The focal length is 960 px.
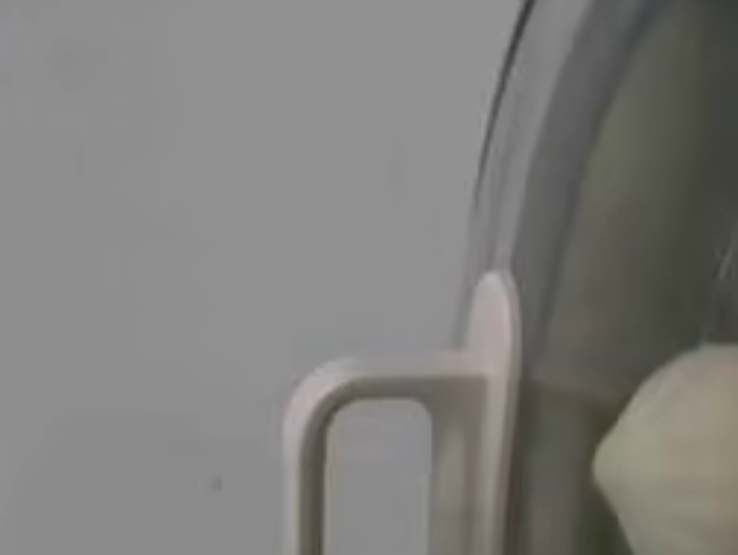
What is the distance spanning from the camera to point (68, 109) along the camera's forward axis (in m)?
0.490

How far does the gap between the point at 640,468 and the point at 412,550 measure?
0.867 feet

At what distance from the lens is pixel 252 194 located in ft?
1.654

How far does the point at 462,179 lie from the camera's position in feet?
1.689

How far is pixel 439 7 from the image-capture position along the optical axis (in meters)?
0.507

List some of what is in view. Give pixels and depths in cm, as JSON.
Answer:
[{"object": "lid handle", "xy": [398, 468], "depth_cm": 52.5}]

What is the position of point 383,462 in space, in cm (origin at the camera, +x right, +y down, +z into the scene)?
(0.7, 10.2, 52.3)

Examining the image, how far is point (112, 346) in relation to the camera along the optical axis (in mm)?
503

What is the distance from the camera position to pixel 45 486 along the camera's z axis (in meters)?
0.506

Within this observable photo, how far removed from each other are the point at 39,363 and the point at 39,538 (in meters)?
0.100

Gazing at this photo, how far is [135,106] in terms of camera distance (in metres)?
0.494

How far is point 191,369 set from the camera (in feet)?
1.668

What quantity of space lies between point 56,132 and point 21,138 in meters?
0.019

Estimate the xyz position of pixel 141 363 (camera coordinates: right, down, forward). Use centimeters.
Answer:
(-12.3, 4.6, 50.5)

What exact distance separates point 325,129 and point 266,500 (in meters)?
0.201
